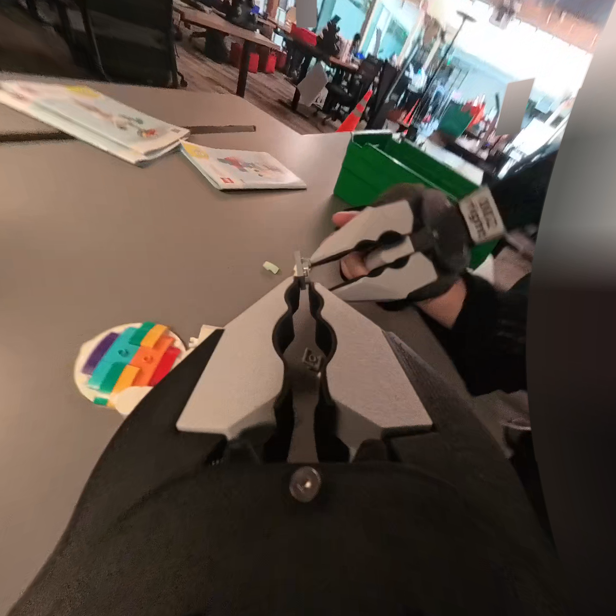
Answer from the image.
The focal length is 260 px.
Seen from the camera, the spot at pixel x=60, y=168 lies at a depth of 27.6 centimetres.
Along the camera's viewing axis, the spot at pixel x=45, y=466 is 13.6 centimetres out.
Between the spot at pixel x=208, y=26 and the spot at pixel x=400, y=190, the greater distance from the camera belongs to the spot at pixel x=208, y=26.
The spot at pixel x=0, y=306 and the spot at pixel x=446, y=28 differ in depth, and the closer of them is the spot at pixel x=0, y=306.
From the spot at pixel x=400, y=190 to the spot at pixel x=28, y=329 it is 27.9 centimetres.
